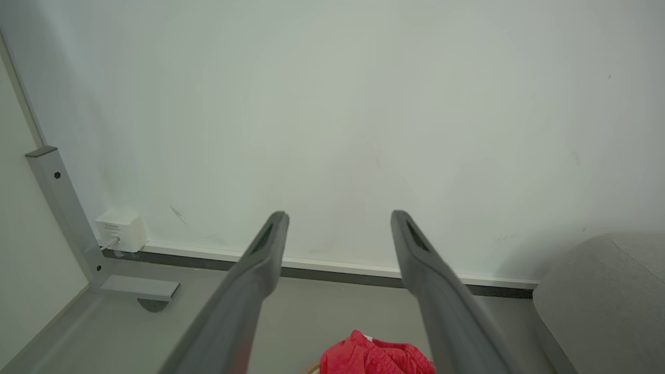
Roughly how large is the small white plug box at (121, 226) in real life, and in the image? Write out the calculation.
Actual size ≈ 10.1 cm
Edges: (121, 211), (121, 251)
Size in pixels = 251 - 211 = 40 px
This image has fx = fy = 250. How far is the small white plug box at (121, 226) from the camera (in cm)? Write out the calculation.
Distance = focal length × actual size / size in pixels = 250 × 10.1 / 40 = 63.1 cm
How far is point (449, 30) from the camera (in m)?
0.43
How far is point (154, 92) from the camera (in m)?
0.48
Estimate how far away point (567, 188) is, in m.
0.57
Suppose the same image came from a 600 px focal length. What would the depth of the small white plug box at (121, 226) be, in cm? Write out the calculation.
Distance = focal length × actual size / size in pixels = 600 × 10.1 / 40 = 151.5 cm
